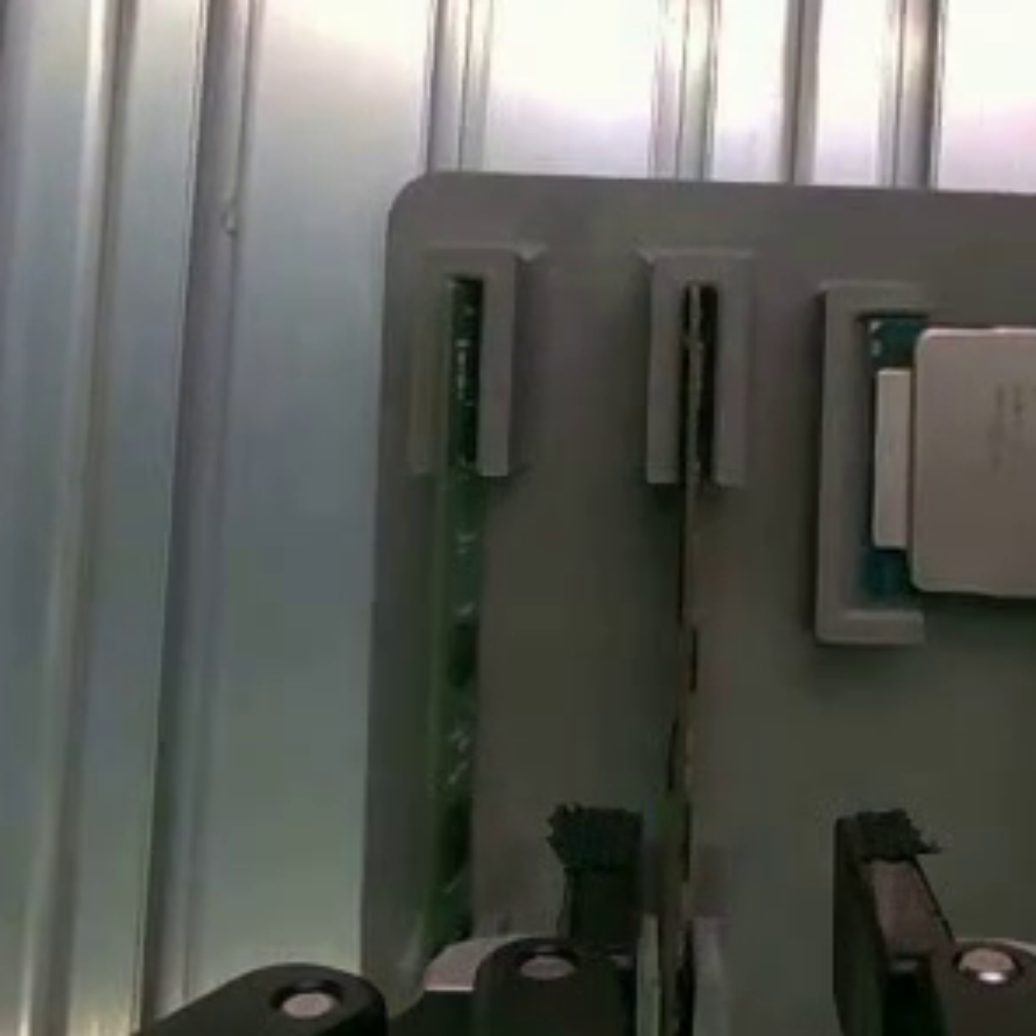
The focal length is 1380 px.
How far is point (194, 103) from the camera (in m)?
0.240
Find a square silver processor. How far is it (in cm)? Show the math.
Location: (1020, 411)
Edges: (1025, 330), (1025, 596)
Size in pixels = 596 − 330 = 266 px
Actual size ≈ 4.3 cm
Distance from the camera = focal length × actual size ÷ size in pixels = 1380 × 4.3 ÷ 266 = 22.3 cm
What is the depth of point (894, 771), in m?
0.231
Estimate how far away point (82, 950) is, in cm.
23.3
